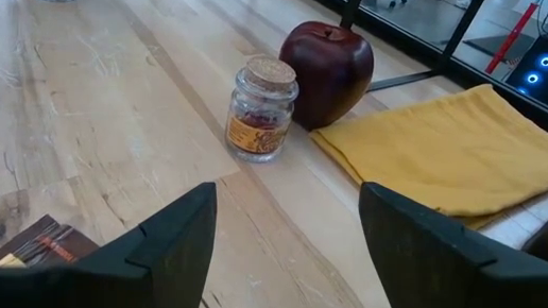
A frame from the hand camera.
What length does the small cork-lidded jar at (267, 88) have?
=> Approximately 6.7 centimeters.
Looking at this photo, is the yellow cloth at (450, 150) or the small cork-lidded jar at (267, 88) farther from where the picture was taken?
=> The yellow cloth.
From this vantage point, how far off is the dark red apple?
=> Approximately 22.4 centimeters.
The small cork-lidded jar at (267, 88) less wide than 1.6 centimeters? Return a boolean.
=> False
